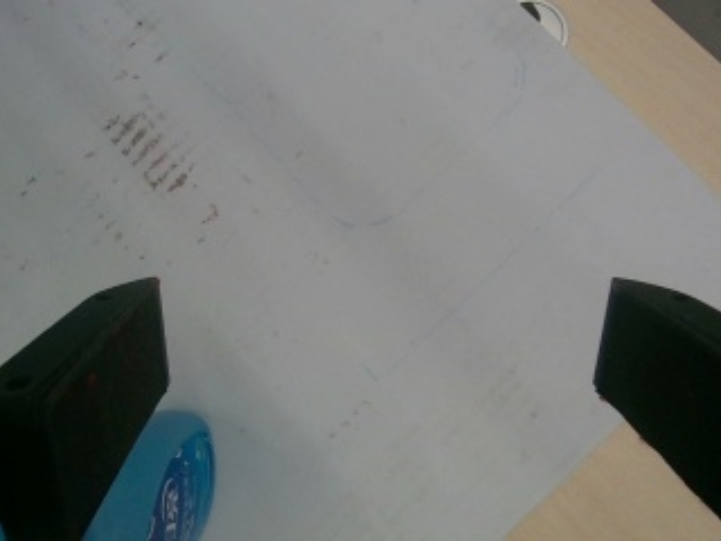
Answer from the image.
Point (228,113) is at a depth of 34.1 cm.
The depth at point (501,494) is 31.7 cm.
The vector from point (136,107) to point (163,48) has a length of 4.7 cm.
